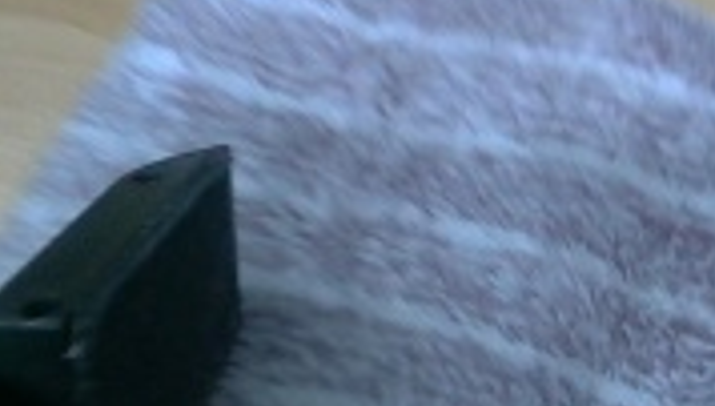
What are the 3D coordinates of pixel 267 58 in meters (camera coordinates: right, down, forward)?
(-0.015, -0.026, 0.155)

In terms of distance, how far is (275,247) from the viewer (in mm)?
121

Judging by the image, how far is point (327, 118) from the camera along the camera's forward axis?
147 mm

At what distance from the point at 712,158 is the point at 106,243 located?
0.292ft

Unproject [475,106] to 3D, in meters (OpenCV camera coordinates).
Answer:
(0.020, -0.016, 0.143)

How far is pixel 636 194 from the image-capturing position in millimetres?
129

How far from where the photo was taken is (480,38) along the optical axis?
5.94 inches

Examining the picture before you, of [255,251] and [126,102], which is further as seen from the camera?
[126,102]

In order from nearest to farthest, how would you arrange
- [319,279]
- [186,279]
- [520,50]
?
[186,279] → [319,279] → [520,50]

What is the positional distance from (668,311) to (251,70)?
81 millimetres

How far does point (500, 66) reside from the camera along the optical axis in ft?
0.482

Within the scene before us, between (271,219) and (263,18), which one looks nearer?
(271,219)

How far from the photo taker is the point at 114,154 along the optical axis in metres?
0.149

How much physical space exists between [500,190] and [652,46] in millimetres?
39

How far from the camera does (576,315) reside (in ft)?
0.403

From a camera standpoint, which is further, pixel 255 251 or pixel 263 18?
pixel 263 18

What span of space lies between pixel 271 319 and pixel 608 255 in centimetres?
5.0

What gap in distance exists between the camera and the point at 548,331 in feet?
0.401

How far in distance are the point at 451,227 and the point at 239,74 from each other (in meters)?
0.049

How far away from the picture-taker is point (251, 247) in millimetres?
121

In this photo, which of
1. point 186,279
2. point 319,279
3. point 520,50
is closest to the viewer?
point 186,279

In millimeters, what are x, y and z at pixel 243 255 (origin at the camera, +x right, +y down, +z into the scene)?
(-15, 7, 120)
